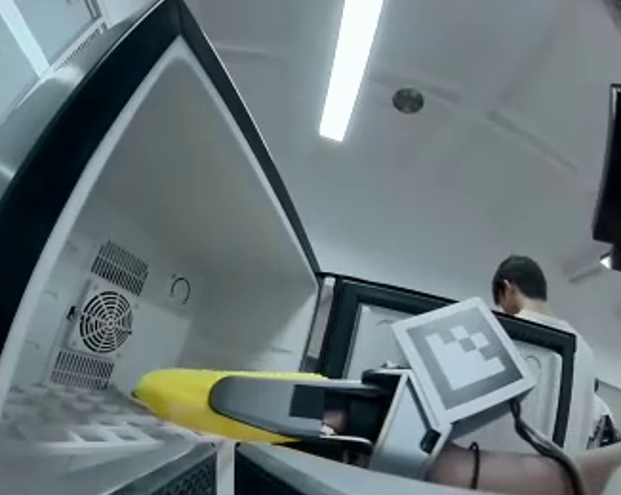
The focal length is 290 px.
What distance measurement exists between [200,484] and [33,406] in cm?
17.9

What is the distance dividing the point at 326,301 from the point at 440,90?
9.386ft

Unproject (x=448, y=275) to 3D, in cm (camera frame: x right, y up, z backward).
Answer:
(147.2, -25.6, -310.4)

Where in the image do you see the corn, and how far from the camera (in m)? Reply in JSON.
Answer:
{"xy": [191, 393], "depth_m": 0.165}

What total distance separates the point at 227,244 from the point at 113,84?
0.262m

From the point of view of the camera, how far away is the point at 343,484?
0.066 metres

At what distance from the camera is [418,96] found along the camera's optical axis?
76.70 inches

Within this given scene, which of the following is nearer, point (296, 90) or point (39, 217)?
point (39, 217)

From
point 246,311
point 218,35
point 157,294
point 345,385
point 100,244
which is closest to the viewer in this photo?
point 345,385

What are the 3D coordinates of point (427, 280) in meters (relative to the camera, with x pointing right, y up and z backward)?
(1.224, -0.318, -3.058)

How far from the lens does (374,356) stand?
0.391m

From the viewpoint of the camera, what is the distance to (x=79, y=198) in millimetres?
87

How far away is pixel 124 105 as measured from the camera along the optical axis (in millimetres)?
107

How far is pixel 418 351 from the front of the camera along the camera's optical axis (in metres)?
0.156

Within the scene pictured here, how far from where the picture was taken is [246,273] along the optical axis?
42.8cm

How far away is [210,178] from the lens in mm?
237

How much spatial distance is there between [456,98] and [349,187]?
137.5cm

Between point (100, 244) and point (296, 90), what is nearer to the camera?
point (100, 244)
